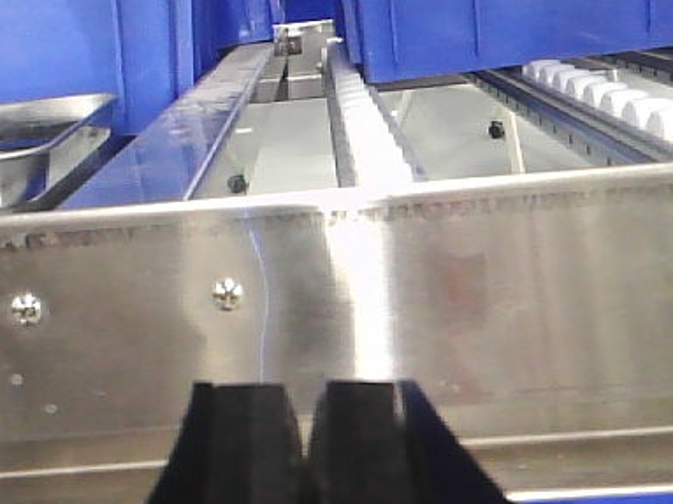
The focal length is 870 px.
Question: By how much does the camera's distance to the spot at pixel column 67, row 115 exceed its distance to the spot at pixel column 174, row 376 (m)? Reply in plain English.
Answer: Approximately 0.219 m.

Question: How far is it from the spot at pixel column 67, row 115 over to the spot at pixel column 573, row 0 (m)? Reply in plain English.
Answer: It's about 0.423 m.

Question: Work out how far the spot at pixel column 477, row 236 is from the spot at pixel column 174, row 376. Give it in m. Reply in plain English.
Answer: I get 0.091 m.

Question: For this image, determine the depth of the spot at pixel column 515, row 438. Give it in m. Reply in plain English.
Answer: Roughly 0.251 m from the viewpoint.

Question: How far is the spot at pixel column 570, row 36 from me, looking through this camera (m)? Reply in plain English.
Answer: 0.700 m.

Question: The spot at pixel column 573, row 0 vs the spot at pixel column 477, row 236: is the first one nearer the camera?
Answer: no

